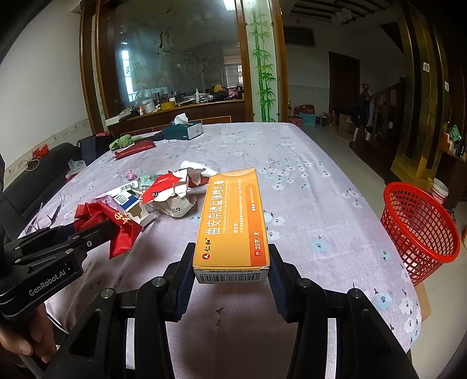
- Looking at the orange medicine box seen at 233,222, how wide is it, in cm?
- 5 centimeters.
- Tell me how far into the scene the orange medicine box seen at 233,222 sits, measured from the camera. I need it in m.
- 0.12 meters.
